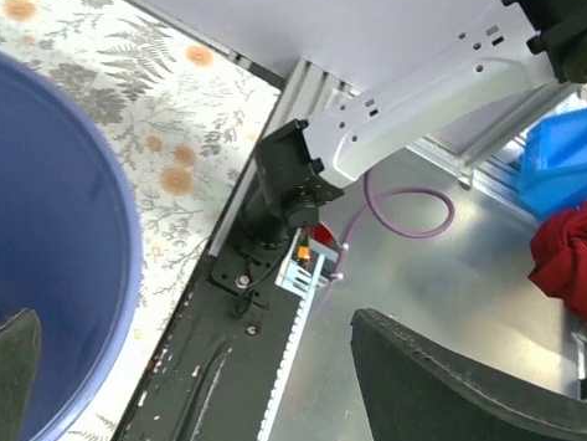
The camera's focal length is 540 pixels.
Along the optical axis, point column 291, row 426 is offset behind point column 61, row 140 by 246 millimetres.
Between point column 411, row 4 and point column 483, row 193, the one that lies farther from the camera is point column 483, row 193.
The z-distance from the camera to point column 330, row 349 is 595 millimetres.
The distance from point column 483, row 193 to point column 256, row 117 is 367 millimetres.
